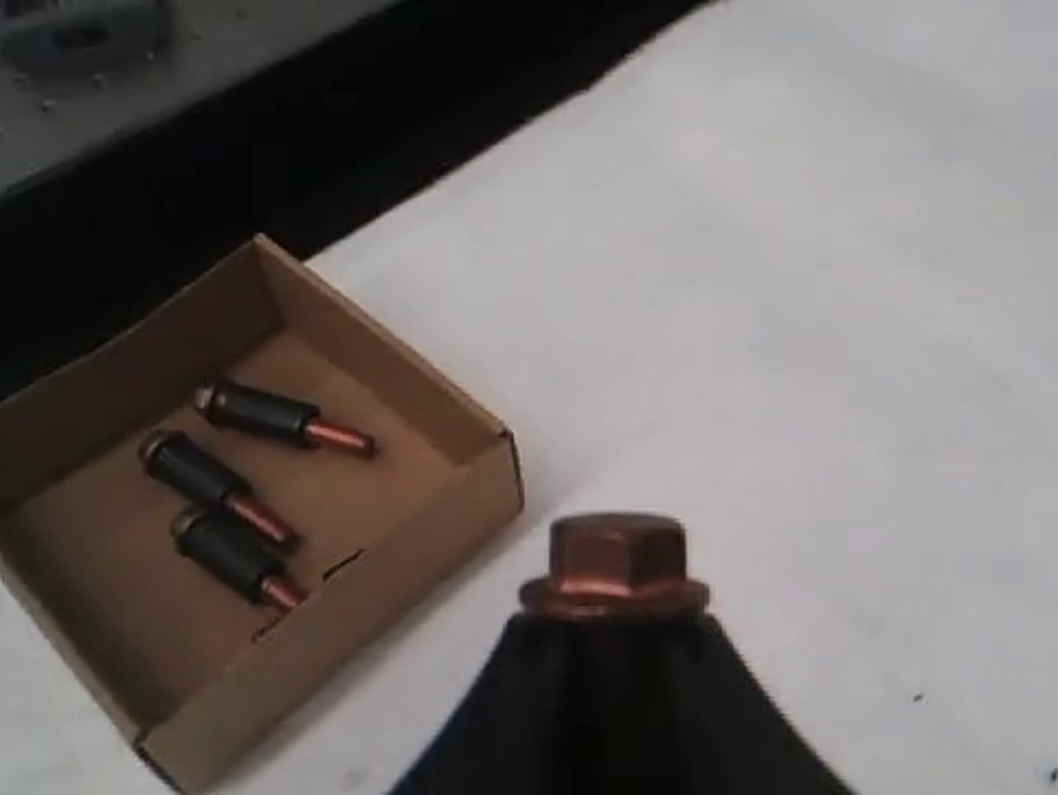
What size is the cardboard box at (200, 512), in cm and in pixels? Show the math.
Physical span ≈ 13.2 cm
Edge pixels: (46, 633), (410, 350)
Apparent span = √((410 − 46)² + (633 − 350)²) = 461 px
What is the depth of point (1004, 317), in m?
0.399
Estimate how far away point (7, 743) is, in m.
0.334
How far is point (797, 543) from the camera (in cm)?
35.6
